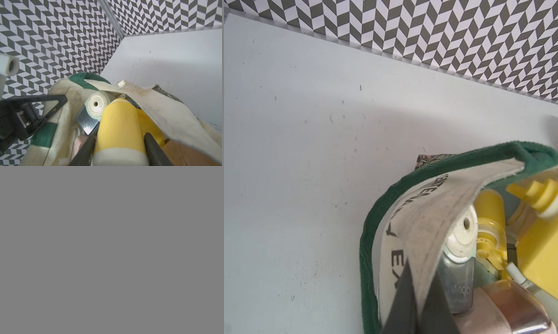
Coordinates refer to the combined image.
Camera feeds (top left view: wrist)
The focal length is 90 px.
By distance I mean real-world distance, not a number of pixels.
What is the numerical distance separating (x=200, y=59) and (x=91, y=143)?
38.0cm

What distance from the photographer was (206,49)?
0.298 metres

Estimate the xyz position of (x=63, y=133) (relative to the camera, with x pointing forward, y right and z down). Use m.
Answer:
(0.169, -0.088, 0.087)

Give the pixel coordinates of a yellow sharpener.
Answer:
[118,122]

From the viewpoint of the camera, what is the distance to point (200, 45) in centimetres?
31.6

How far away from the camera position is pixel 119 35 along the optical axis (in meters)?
0.625

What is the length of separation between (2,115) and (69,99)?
92 millimetres

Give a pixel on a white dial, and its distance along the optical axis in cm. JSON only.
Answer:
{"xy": [96, 106], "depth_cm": 17.5}

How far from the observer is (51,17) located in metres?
0.408

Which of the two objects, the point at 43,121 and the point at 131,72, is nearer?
the point at 43,121

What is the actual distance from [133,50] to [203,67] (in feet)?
0.921

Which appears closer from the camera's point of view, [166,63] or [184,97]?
[184,97]

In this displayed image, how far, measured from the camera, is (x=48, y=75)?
0.459 metres

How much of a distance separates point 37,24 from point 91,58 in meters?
0.275

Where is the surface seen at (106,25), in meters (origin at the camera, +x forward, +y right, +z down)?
(0.576, -0.027, -0.329)

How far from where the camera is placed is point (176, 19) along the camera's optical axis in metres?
0.379

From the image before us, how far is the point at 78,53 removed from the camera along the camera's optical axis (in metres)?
0.523

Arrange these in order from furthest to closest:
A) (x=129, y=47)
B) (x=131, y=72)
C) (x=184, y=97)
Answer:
1. (x=129, y=47)
2. (x=131, y=72)
3. (x=184, y=97)

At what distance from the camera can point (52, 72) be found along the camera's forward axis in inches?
18.33
